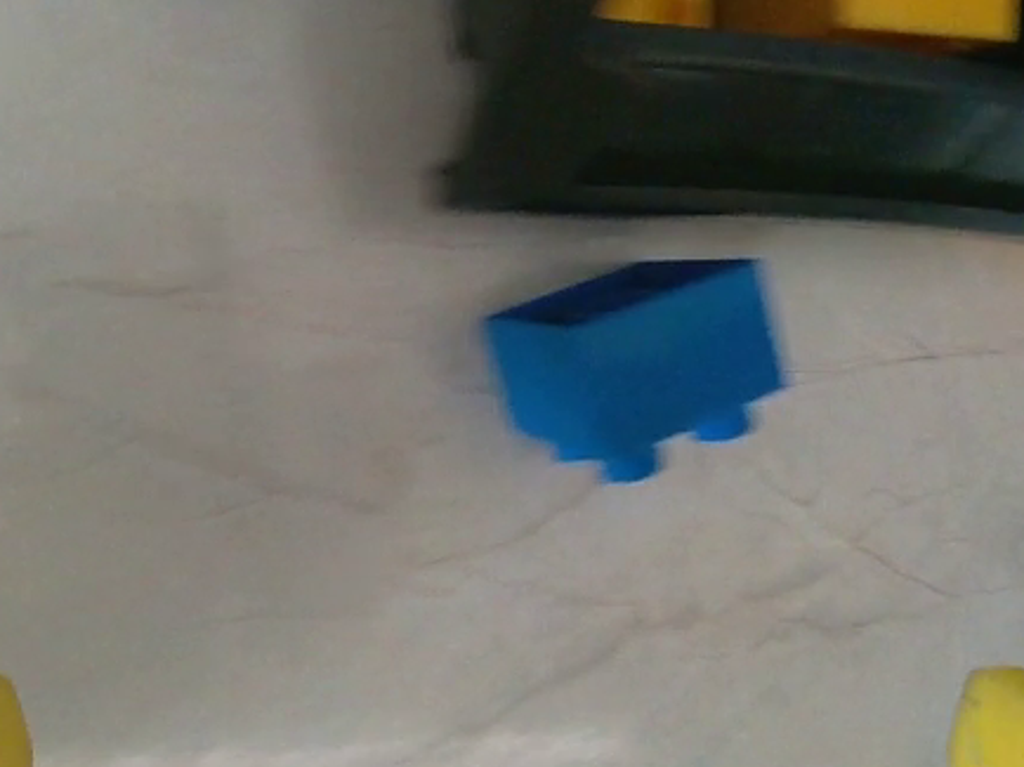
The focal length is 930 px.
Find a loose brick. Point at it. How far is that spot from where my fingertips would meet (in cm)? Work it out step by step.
Where the fingertips would meet: at (487, 721), depth ≈ 9.3 cm
Loose brick: at (638, 359), depth ≈ 12.2 cm
Forward = object depth - fingertip depth = 12.2 - 9.3 = 2.9 cm
Right of the fingertips ≈ 2.0 cm
Down from the fingertips ≈ -3.7 cm
Straight-line distance = sqrt(forward^2 + right^2 + down^2) = sqrt(2.9^2 + 2.0^2 + (-3.7)^2) = 5.1 cm
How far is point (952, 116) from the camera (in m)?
0.13
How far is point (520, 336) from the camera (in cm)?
13.6
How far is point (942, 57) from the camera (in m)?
0.12
